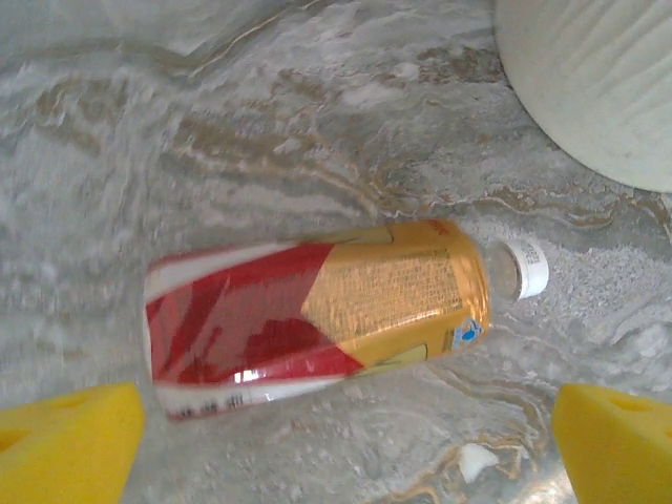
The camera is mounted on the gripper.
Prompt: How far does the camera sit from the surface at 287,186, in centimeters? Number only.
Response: 23.7

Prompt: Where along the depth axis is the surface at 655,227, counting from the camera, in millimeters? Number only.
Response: 264

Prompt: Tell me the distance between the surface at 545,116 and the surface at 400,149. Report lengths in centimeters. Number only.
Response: 9.5

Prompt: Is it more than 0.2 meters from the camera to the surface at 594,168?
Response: yes

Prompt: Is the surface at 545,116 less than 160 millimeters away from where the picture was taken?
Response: no

